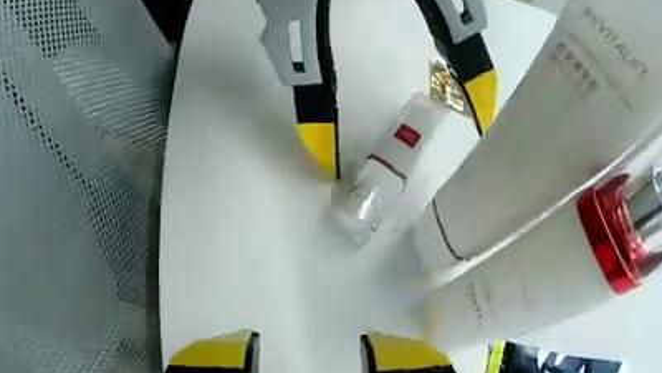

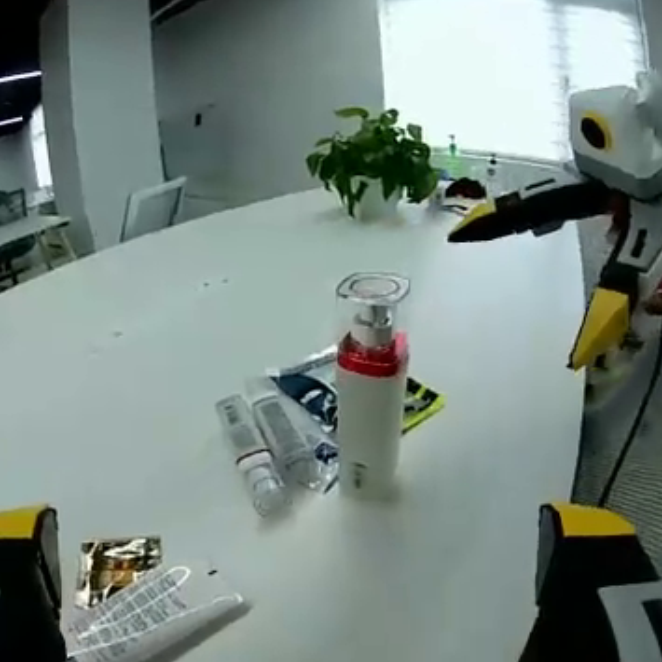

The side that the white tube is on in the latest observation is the left.
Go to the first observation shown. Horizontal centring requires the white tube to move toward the left.
